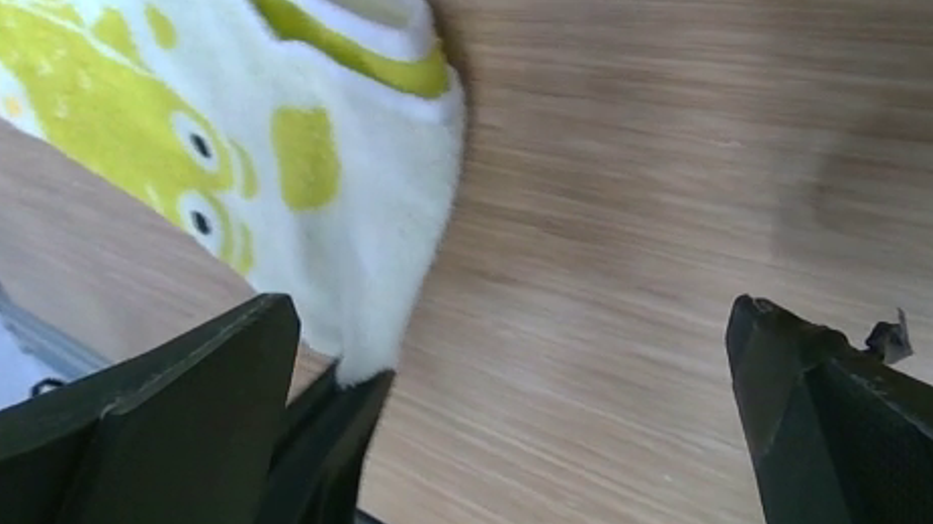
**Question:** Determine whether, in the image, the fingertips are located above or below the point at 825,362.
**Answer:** above

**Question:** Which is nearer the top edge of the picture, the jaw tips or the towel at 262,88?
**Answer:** the towel at 262,88

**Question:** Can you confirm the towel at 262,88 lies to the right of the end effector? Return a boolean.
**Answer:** false

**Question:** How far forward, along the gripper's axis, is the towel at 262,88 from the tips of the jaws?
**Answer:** 77 millimeters

